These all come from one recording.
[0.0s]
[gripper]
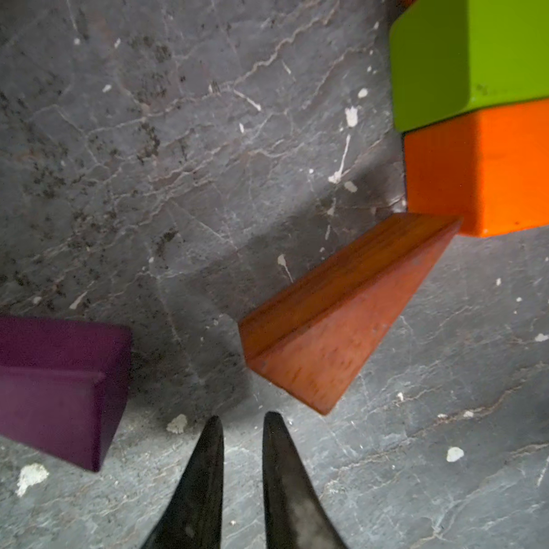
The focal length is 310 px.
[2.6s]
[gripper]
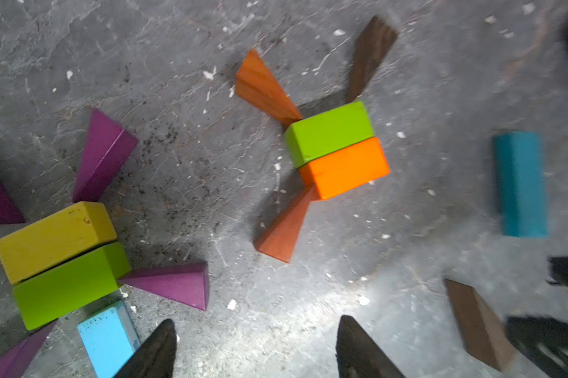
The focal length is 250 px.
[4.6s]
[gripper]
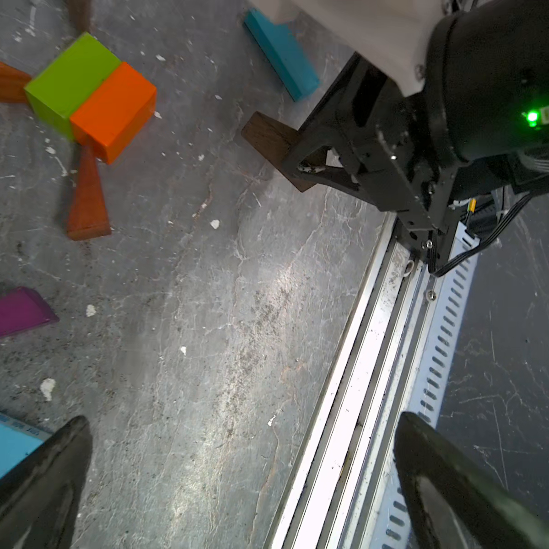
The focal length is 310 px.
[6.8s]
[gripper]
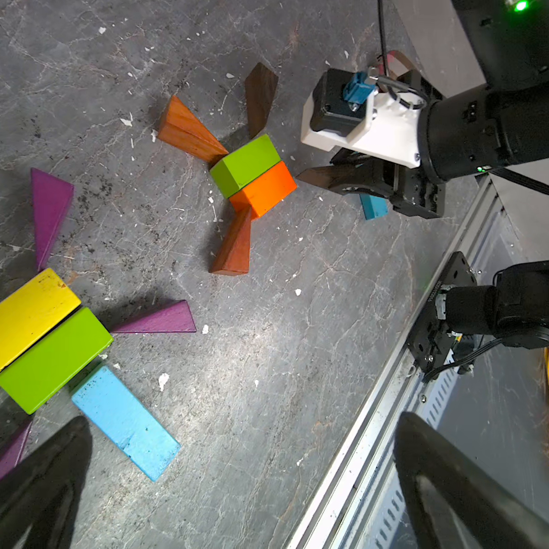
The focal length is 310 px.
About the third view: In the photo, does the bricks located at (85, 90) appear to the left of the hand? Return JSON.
{"value": true}
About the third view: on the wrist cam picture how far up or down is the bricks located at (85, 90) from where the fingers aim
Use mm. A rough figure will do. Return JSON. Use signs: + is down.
{"down_mm": -92}
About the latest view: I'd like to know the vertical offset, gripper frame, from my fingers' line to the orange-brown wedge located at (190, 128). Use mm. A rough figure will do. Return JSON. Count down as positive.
{"down_mm": -66}
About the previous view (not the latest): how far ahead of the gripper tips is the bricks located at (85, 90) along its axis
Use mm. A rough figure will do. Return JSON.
{"value_mm": 174}
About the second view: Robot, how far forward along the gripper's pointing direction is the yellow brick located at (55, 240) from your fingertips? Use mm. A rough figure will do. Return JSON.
{"value_mm": 73}
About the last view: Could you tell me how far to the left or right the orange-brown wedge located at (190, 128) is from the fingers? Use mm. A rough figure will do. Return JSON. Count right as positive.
{"right_mm": -43}
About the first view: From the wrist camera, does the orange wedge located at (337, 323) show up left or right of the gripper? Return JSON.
{"value": "right"}
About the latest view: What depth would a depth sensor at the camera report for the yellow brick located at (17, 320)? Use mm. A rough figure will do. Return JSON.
{"value_mm": 183}
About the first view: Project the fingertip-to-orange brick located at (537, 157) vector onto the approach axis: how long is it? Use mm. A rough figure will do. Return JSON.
{"value_mm": 16}
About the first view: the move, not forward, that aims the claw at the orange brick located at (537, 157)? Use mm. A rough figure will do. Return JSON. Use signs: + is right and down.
{"right_mm": 73, "down_mm": -76}
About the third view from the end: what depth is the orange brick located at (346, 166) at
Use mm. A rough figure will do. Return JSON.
{"value_mm": 190}
